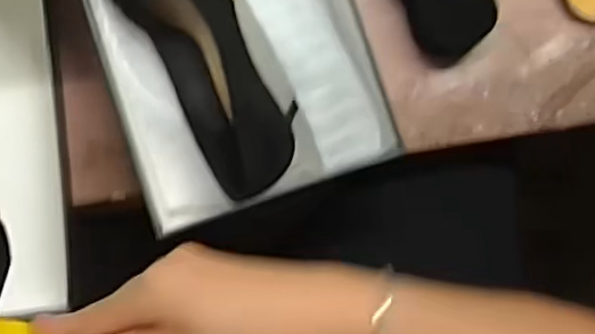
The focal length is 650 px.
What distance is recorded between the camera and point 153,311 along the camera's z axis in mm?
332

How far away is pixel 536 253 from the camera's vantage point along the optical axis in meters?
1.117

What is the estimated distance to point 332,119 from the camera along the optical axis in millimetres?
451

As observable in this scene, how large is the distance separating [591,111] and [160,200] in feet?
1.173

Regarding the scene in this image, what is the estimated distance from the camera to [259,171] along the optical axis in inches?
17.45

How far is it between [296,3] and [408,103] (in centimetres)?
13.6

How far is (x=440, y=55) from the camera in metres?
0.524

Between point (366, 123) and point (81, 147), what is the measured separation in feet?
0.740

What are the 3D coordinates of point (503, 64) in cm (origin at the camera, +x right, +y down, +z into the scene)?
(17.0, -8.5, 52.6)

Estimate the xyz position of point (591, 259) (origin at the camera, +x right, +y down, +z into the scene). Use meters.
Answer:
(0.457, 0.140, 1.019)

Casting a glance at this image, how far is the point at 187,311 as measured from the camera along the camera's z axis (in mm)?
322

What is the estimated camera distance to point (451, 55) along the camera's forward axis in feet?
1.716

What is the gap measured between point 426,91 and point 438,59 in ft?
0.092

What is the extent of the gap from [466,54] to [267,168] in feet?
0.648

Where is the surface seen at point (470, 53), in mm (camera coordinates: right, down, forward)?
(142, -94, 522)

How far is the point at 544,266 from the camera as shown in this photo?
43.68 inches

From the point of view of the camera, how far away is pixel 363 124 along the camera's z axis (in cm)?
45.3
